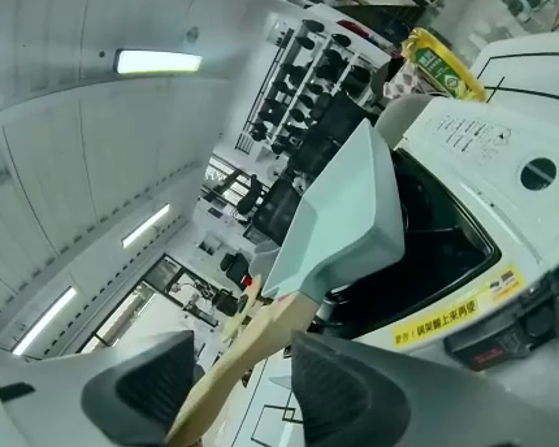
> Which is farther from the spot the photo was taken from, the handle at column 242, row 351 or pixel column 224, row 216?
Pixel column 224, row 216.
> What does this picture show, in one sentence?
A wrist or gripper camera view shows dark-tipped gripper fingers around the wooden handle of a pale blue-green scoop-like utensil, in a white room with ceiling lights and a white appliance with a dark opening.
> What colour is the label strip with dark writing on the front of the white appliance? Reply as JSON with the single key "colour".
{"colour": "yellow"}
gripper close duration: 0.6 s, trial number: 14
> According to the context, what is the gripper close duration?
The gripper close duration is 0.6 s.
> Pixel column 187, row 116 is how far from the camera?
2.77m.
